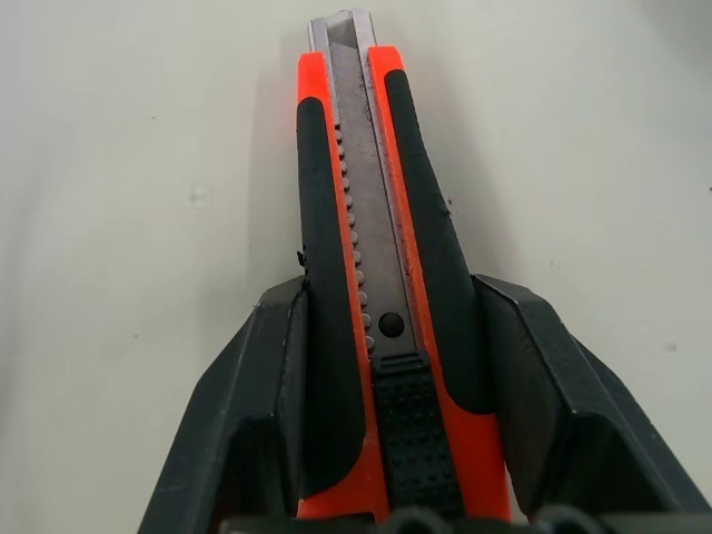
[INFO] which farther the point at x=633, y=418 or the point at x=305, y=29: The point at x=305, y=29
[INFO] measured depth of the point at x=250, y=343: 7 centimeters
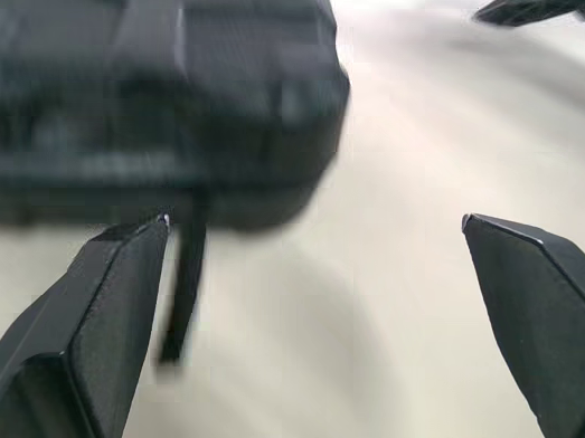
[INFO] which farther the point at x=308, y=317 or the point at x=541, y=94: The point at x=541, y=94
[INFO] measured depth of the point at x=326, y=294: 14 centimeters
